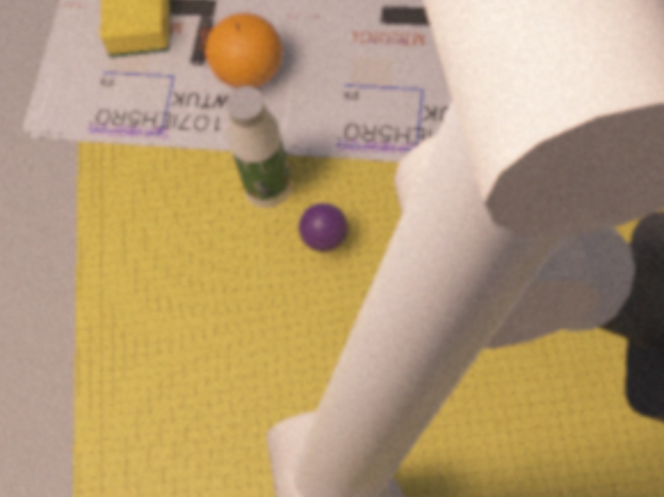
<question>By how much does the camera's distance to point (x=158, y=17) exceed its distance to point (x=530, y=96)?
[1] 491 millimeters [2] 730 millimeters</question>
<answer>[2]</answer>
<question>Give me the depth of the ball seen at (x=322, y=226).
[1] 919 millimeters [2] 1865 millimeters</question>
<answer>[1]</answer>
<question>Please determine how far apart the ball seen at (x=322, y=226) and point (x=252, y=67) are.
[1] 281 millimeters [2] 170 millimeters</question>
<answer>[2]</answer>
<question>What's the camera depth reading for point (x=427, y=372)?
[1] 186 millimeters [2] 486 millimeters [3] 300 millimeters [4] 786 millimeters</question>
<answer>[2]</answer>
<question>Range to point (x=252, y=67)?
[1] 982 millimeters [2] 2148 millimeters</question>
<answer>[1]</answer>
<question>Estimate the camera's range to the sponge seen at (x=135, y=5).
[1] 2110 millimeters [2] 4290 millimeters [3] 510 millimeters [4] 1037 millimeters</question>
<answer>[4]</answer>
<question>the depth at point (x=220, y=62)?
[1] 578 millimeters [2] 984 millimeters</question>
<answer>[2]</answer>
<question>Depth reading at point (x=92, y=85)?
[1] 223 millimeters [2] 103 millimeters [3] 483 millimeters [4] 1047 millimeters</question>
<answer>[4]</answer>
